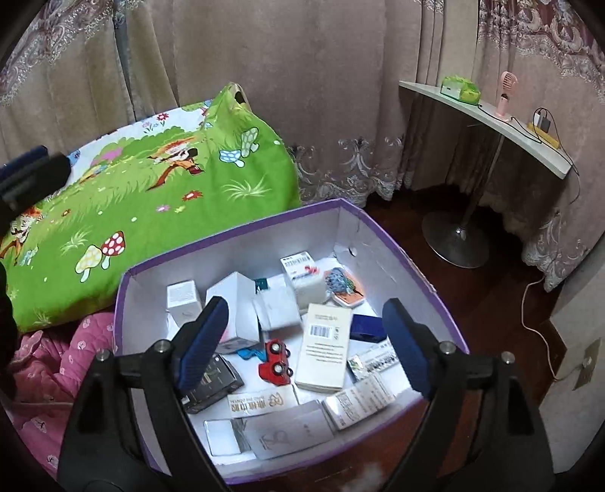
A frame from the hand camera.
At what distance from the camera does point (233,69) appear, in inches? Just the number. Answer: 22.8
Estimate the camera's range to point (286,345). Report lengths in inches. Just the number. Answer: 10.0
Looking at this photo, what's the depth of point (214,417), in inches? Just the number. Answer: 7.7
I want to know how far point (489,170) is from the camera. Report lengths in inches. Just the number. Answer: 29.3
